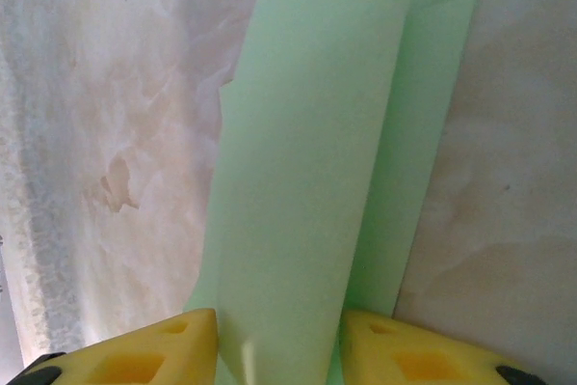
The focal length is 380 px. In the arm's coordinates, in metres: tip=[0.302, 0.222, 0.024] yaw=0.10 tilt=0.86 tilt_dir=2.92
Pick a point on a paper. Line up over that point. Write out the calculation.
Paper: at (303, 103)
Spot straight below the gripper: (280, 327)
Offset right in the picture ≈ 0.004 m
Offset up in the picture ≈ 0.054 m
Picture right, in the arm's axes = (cos(yaw), sin(yaw)) = (cos(0.10), sin(0.10)) = (0.995, 0.100)
Picture up, in the arm's axes = (-sin(yaw), cos(yaw)) = (-0.100, 0.995)
Move = offset right × picture right + offset up × picture up = 0.004 × (0.995, 0.100) + 0.054 × (-0.100, 0.995) = (-0.001, 0.054) m
New position = tip + move = (0.302, 0.222) + (-0.001, 0.054) = (0.301, 0.276) m
Length of the move = √((-0.001)² + 0.054²) = 0.054 m
Lined up before moving (within 0.02 m)? 0.054 ≥ 0.02, so no
